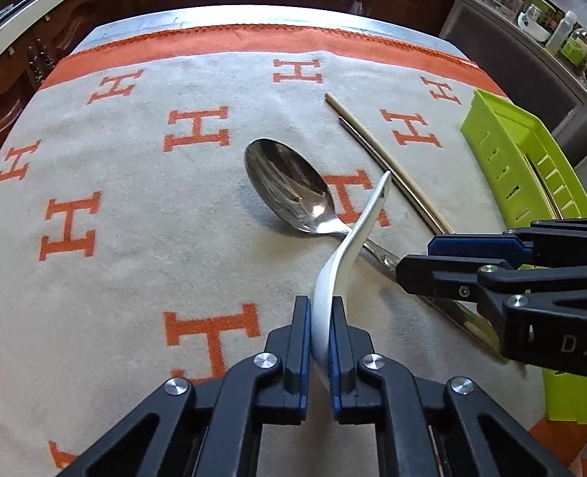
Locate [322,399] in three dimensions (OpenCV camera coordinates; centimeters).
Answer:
(1.2, 7.5, 11.7)

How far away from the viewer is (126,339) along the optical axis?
4.58 inches

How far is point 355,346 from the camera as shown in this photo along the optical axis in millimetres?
89

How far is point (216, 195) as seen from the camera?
161 millimetres

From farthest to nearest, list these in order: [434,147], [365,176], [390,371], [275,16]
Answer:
[275,16] > [434,147] > [365,176] > [390,371]

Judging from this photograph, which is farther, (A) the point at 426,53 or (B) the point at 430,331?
(A) the point at 426,53

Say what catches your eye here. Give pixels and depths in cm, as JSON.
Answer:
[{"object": "white ceramic spoon", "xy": [351, 244], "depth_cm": 14.0}, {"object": "large metal spoon", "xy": [288, 188], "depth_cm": 14.8}]

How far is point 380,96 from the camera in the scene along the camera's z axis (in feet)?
0.775

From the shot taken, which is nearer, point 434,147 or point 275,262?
point 275,262

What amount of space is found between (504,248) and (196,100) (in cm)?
23.2

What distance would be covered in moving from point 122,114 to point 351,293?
0.707 feet

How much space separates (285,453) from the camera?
0.103 m

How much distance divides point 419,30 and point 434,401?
1144 mm

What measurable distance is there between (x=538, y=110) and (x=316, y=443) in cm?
84.5

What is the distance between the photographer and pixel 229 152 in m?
0.177

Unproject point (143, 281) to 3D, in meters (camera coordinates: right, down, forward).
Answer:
(-0.077, 0.022, 0.131)

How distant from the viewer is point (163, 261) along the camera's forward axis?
0.452 feet

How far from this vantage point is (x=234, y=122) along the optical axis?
191 millimetres
